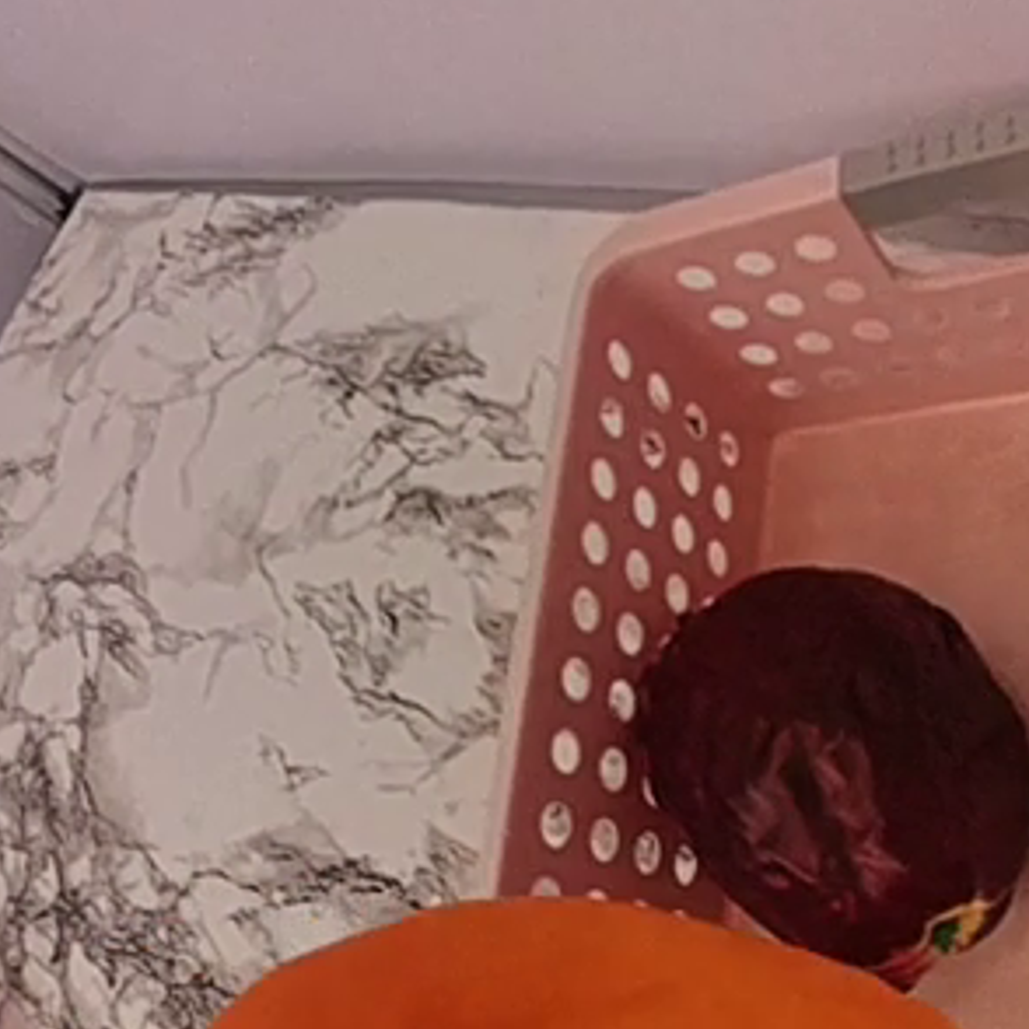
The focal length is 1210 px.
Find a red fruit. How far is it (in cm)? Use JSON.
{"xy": [834, 743], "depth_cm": 20.8}
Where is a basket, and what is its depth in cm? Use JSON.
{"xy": [789, 393], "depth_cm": 30.1}
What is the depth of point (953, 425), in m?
0.290
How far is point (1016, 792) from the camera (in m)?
0.211
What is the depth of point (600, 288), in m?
0.266
